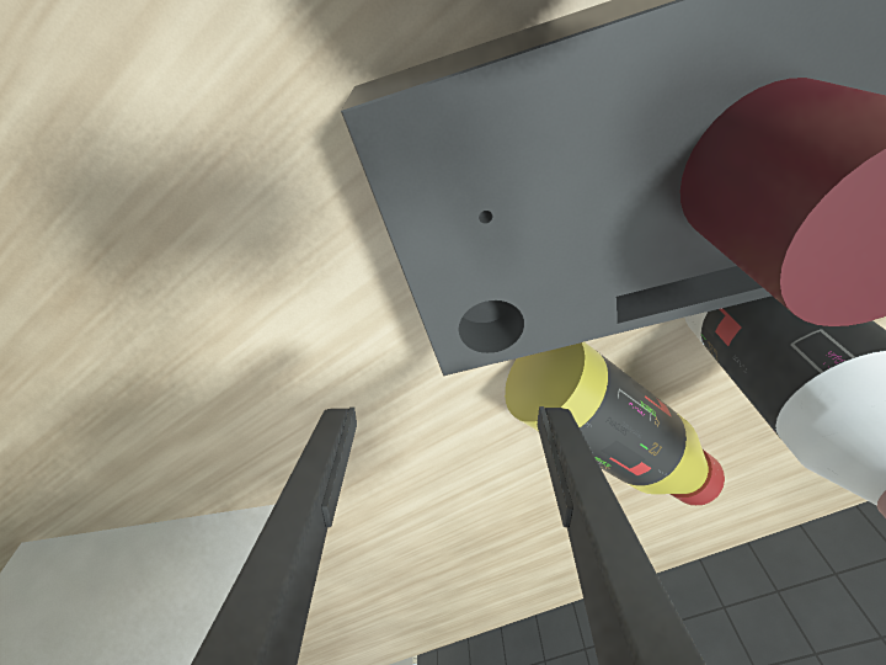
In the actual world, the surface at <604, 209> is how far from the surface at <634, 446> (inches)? 4.3 inches
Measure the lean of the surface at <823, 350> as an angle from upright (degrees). 0 deg
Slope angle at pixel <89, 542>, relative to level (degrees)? 90 deg
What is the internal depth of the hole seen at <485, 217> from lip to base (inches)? 0.2 inches
